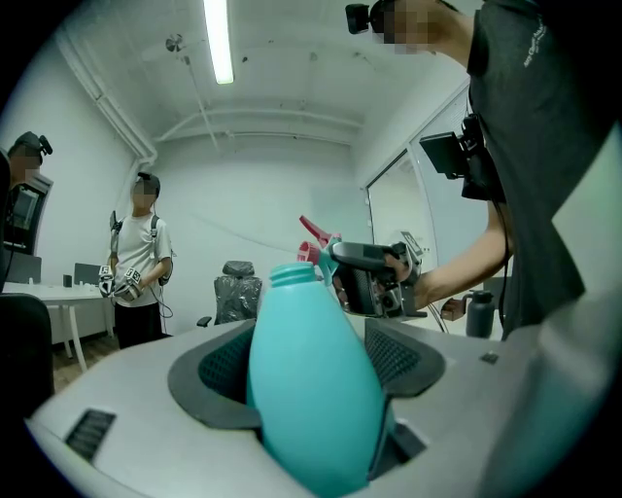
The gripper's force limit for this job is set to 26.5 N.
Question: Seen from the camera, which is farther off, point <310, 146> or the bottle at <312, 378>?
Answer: point <310, 146>

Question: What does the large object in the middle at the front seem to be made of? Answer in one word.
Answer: Plastic

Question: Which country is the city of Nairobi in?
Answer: Kenya

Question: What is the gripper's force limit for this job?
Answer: The gripper's force limit is 26.5 N.

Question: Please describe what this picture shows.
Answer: A fisheye view from a gripper shows a teal bottle with its top open, while a person in a dark shirt holds a red spray top beside it and others stand in a white room.

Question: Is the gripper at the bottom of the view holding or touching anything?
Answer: Yes, it is holding a teal bottle between its dark jaws.

